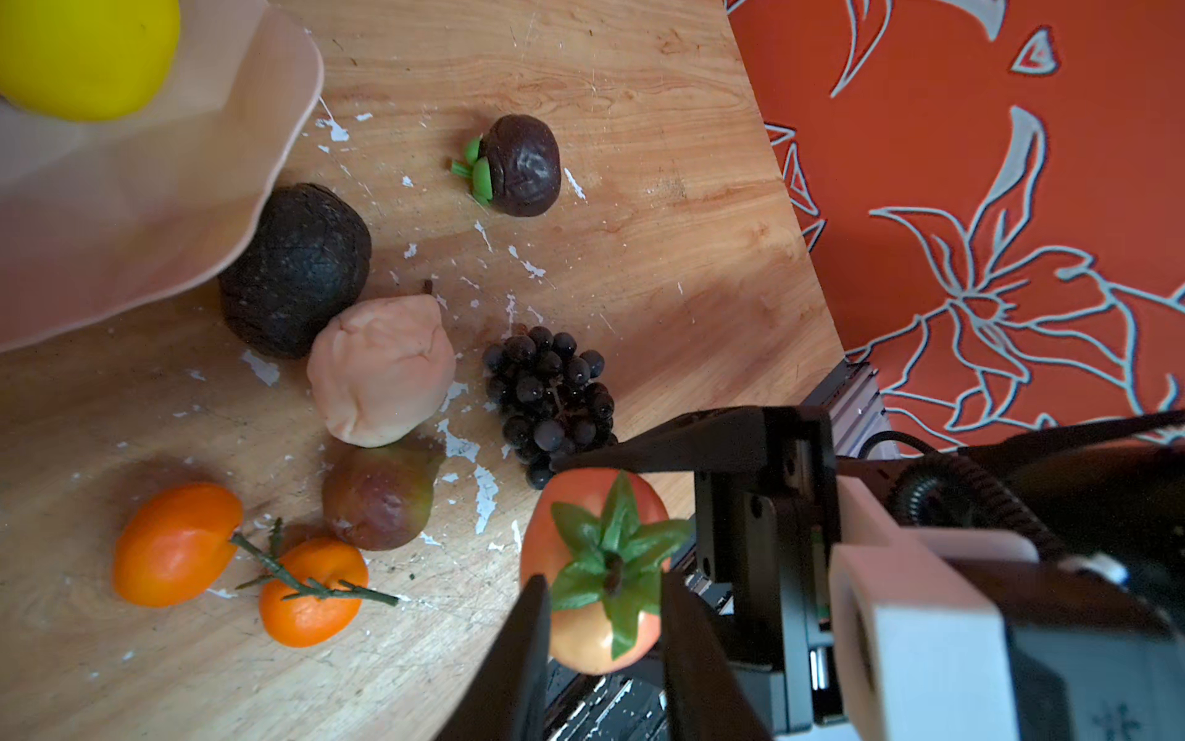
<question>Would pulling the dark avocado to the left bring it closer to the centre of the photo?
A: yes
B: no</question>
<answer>B: no</answer>
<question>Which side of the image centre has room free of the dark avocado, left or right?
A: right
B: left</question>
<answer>A: right</answer>
